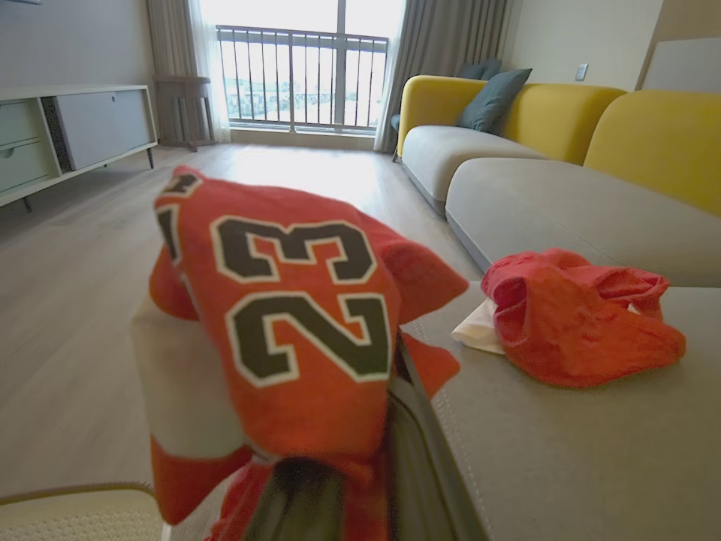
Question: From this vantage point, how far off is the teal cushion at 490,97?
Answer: 2.36 m

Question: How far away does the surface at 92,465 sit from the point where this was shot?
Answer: 0.64 m

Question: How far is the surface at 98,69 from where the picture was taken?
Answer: 2.36 m

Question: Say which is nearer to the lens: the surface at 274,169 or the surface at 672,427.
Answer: the surface at 672,427

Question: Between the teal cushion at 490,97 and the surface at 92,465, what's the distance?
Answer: 2.61 m

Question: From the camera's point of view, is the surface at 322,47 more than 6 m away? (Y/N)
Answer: N

